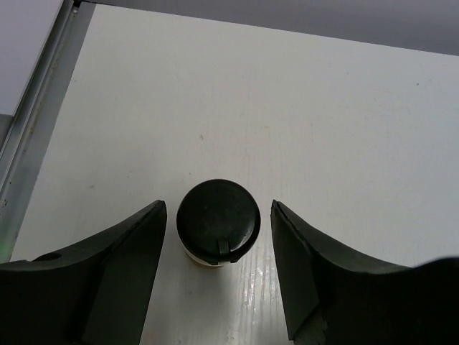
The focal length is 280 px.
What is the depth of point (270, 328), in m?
0.212
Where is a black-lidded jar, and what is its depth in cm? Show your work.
Position in the image: (217, 221)
Opposite edges: (208, 180), (228, 263)
Apparent size = √((228 - 208)² + (263 - 180)²) = 85 px
True size ≈ 4.1 cm
Distance from the camera = focal length × true size / apparent size = 280 × 4.1 / 85 = 13.5 cm
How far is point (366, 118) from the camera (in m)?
0.297
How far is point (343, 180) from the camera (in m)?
0.266
